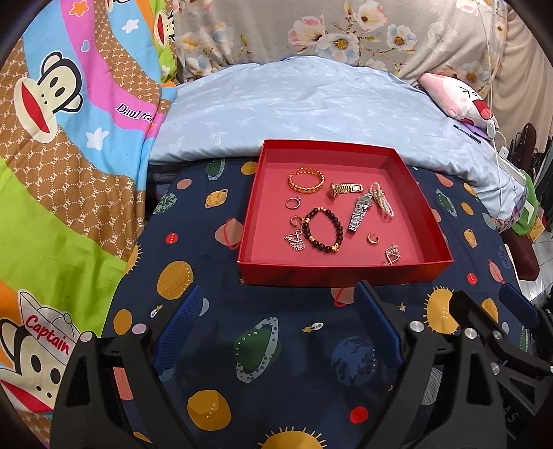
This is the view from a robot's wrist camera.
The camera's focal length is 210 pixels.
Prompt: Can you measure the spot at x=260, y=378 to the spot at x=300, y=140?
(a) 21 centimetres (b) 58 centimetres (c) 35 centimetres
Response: (c)

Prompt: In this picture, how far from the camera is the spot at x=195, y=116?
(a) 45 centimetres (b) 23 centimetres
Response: (a)

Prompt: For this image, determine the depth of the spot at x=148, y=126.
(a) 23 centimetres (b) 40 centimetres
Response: (b)

